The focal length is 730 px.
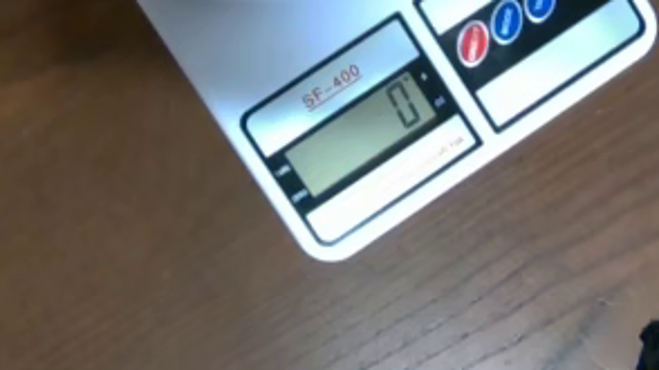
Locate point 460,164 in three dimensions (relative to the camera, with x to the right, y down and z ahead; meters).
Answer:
(0.046, -0.007, 0.257)

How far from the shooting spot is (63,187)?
0.27 meters

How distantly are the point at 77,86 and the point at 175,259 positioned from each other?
0.07 metres

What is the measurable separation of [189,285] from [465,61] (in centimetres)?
12.8

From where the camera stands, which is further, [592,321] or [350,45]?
[592,321]

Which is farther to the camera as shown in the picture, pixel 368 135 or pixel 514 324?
pixel 514 324

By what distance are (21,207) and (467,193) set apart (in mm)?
165

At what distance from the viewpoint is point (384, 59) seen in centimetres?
25.0

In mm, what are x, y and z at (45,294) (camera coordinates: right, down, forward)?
(-104, 40, 268)

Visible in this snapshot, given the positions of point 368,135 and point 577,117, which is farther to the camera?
point 577,117

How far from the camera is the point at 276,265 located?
27.0cm

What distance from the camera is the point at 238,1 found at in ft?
0.80

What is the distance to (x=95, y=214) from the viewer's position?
26.8 cm

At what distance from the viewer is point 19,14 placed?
0.874 ft

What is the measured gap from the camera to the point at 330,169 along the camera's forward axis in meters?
0.25

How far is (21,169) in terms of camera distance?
267 millimetres

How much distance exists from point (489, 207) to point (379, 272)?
0.155 feet

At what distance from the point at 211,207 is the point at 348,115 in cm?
6.2

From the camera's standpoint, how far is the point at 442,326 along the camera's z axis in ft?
0.89

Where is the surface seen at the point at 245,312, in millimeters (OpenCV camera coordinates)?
(-31, 46, 270)

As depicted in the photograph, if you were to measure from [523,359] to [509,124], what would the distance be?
0.09m
